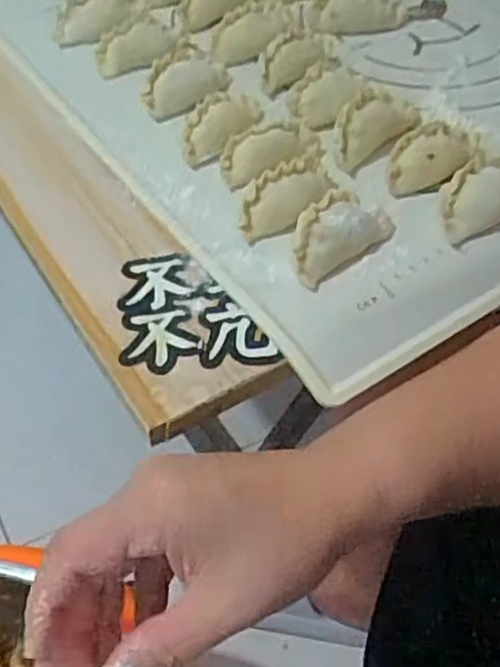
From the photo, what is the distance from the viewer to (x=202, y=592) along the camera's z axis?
0.862 ft

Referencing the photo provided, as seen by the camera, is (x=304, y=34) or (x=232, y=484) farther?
(x=304, y=34)

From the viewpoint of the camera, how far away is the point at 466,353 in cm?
36.9

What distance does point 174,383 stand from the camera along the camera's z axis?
33.8cm

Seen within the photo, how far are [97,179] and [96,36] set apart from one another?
0.413 ft

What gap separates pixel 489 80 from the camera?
477 mm

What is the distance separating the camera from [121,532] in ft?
0.847

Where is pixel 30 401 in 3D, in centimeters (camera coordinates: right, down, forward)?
(-24.9, 7.7, 84.8)

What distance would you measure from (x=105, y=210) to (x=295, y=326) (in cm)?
12.7

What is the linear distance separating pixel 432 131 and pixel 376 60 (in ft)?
0.303

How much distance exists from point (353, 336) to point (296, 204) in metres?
0.081

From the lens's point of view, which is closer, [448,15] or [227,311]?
[227,311]

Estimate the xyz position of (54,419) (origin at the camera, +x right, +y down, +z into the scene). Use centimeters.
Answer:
(-22.1, 9.7, 84.2)

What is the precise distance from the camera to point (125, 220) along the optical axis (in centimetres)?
40.2

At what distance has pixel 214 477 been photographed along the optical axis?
27.0 cm

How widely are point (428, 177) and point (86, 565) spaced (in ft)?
0.885

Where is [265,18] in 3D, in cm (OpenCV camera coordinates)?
(0.9, -19.4, 49.2)

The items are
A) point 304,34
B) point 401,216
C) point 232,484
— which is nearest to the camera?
point 232,484

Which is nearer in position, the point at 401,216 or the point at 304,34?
the point at 401,216

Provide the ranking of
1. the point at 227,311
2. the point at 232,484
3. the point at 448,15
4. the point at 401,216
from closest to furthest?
1. the point at 232,484
2. the point at 227,311
3. the point at 401,216
4. the point at 448,15

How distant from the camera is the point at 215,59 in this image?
472 mm

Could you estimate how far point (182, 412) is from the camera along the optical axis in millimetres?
330

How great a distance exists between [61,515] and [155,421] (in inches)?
22.75
